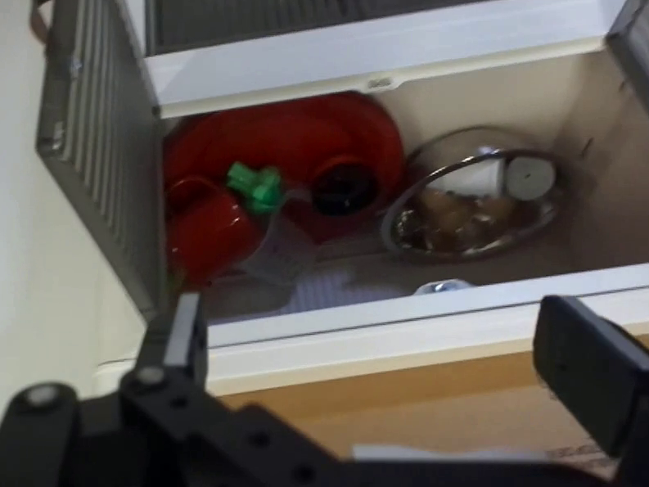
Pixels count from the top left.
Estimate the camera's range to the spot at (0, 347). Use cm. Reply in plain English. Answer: From where the picture was taken, the spot at (0, 347) is about 63.4 cm away.
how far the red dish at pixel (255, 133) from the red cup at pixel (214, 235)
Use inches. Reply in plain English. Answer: The straight-line distance between the red dish at pixel (255, 133) and the red cup at pixel (214, 235) is 4.3 in.
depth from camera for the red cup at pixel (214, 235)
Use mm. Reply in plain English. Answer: Relative to the camera, the red cup at pixel (214, 235) sits at a depth of 595 mm.
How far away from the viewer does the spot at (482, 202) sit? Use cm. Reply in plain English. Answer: The depth of the spot at (482, 202) is 65.1 cm.
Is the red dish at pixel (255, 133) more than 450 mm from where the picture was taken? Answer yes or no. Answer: Yes.
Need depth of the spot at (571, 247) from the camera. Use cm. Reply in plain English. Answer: From where the picture was taken, the spot at (571, 247) is about 70.5 cm away.
